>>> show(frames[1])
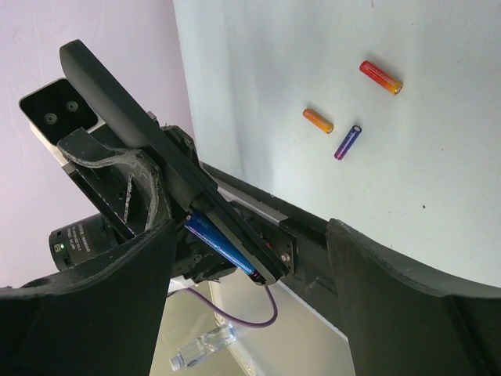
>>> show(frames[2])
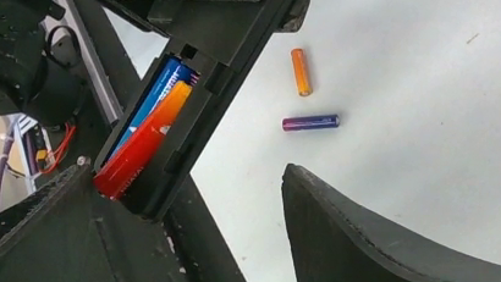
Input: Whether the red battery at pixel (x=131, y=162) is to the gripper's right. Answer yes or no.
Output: no
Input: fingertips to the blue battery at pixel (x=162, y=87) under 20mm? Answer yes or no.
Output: no
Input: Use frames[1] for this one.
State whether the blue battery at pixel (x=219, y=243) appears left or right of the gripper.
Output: left
